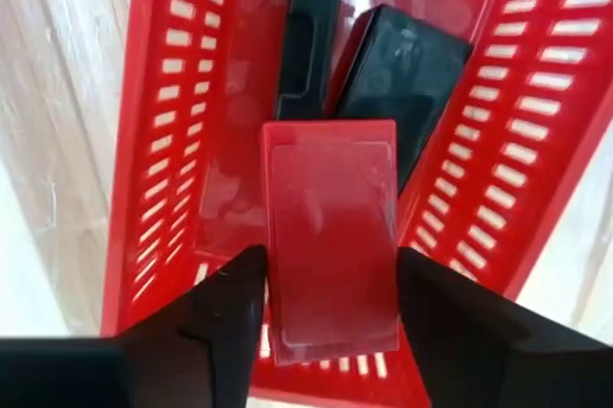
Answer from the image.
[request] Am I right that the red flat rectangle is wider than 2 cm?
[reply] yes
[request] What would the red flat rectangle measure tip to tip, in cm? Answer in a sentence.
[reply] Along its longest axis, the red flat rectangle measures 6.1 cm.
